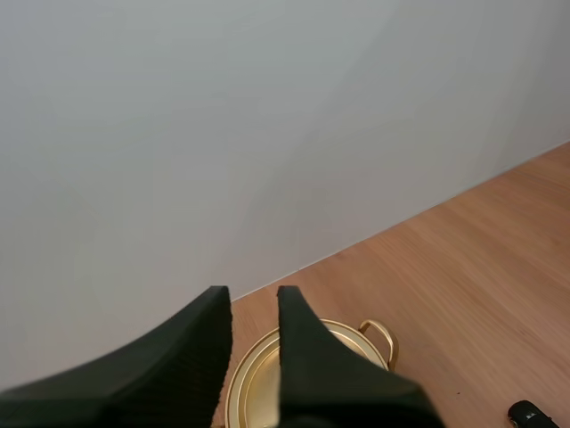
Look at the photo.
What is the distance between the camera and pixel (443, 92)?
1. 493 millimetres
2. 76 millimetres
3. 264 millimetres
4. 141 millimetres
1
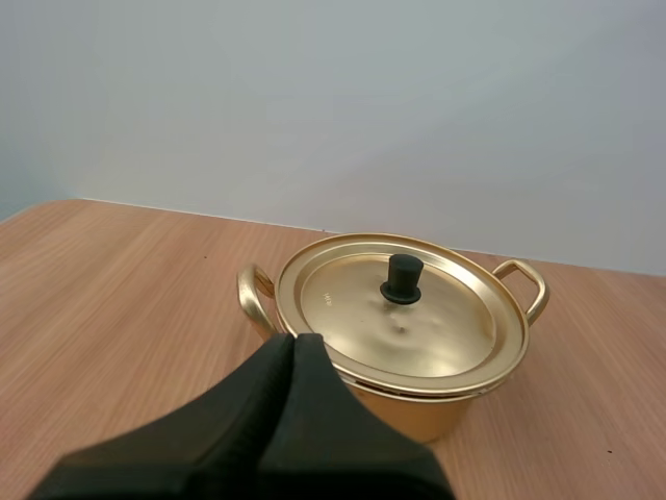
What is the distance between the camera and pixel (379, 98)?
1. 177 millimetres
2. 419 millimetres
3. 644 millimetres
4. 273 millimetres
2
